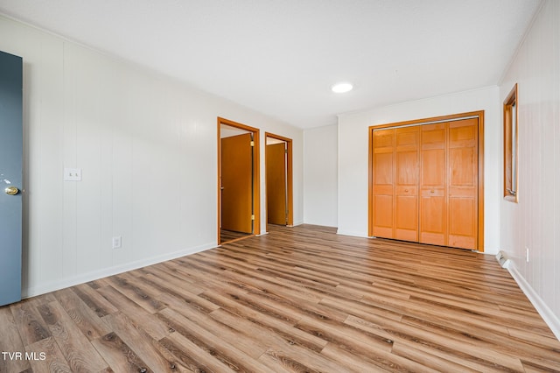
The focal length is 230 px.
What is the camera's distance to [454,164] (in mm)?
3596

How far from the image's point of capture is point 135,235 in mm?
2768

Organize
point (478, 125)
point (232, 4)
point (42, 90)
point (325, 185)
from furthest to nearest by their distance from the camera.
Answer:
point (325, 185)
point (478, 125)
point (42, 90)
point (232, 4)

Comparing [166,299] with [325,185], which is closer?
[166,299]

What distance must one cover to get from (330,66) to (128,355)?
3178mm

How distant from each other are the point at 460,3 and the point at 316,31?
3.65 ft

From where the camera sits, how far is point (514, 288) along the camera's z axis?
2.21 metres

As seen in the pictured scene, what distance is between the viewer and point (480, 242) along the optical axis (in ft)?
11.2

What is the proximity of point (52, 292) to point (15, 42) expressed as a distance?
2.26 m

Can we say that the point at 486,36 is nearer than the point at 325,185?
Yes

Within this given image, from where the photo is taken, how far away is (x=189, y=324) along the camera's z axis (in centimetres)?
167

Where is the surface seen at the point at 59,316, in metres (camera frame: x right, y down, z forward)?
(-1.70, 1.00, 1.77)

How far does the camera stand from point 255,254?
3.36 m

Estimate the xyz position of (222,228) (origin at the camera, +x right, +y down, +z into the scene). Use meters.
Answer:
(-1.31, 0.95, 5.26)

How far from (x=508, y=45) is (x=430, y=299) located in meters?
2.63

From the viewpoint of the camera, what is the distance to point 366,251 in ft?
11.4

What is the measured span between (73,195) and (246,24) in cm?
235

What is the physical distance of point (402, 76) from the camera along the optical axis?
299 cm

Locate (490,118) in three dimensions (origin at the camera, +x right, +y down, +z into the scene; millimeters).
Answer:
(3068, -989, 3346)

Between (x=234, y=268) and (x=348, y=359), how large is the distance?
1.75m

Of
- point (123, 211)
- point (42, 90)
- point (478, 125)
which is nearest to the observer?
point (42, 90)

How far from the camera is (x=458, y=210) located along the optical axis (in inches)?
141

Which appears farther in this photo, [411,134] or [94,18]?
[411,134]
